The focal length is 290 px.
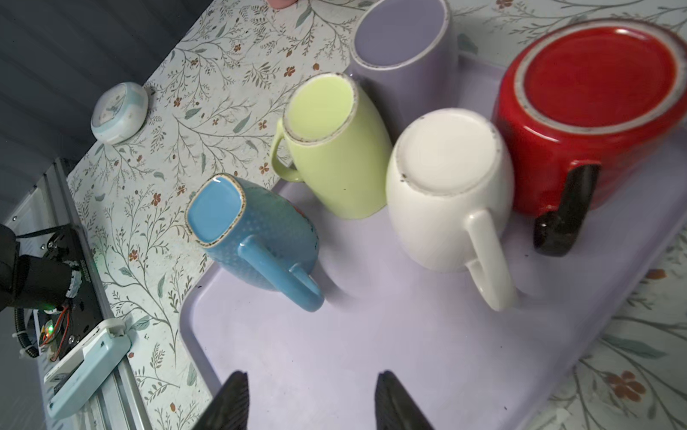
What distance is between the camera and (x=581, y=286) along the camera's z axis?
0.692ft

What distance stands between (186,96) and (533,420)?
0.540m

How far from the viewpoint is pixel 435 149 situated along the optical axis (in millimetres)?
165

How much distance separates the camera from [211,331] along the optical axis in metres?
0.282

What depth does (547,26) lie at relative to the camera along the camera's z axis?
290mm

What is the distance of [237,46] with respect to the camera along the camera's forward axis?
17.41 inches

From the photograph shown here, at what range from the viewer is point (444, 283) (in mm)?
236

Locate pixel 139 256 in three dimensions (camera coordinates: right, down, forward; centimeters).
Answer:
(-27.2, 5.2, 35.5)

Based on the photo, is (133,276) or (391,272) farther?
(133,276)

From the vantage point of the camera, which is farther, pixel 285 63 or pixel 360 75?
pixel 285 63

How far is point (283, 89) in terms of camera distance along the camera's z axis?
37.6 centimetres

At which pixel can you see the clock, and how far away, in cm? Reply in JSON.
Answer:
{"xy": [119, 111], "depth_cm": 42.3}

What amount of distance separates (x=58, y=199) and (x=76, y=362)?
1.070 ft

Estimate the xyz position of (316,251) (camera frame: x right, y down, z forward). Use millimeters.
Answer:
(-28, 32, 271)

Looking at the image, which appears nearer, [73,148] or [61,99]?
[61,99]

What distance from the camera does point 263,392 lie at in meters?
0.246

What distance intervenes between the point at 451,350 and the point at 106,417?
0.368 meters

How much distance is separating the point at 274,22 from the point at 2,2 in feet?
1.325
